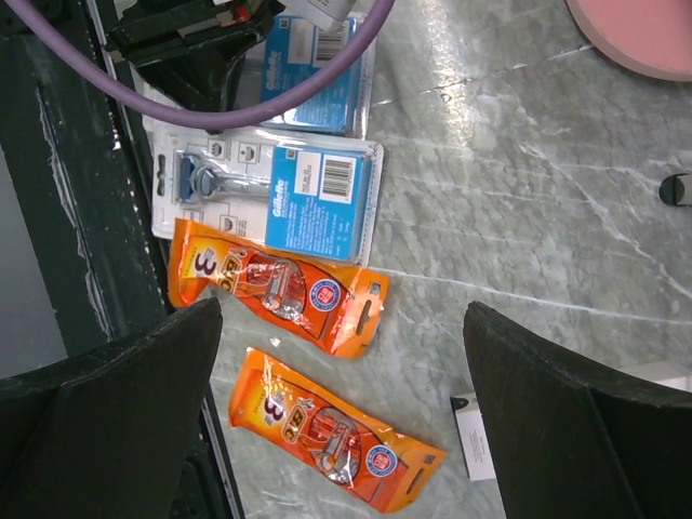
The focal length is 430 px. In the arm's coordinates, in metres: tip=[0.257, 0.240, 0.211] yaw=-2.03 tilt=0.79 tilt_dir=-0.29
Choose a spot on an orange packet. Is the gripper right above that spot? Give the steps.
Orange packet: at (381, 465)
Where the gripper would land: (392, 256)
Offset right in the picture ≈ -0.005 m
Offset up in the picture ≈ -0.168 m
Picture right, in the arm's axes = (cos(yaw), sin(yaw)) = (cos(-2.03), sin(-2.03)) = (-0.443, -0.896)
Picture up, in the arm's axes = (-sin(yaw), cos(yaw)) = (0.896, -0.443)
Move = offset right * picture right + offset up * picture up = -0.005 * (-0.443, -0.896) + (-0.168) * (0.896, -0.443) = (-0.148, 0.079) m
Goal = tip + move = (0.257, 0.240) + (-0.148, 0.079) = (0.109, 0.319) m
Distance to move = sqrt((-0.148)^2 + 0.079^2) = 0.168 m
Lined up (within 0.02 m)? 0.168 >= 0.02, so no
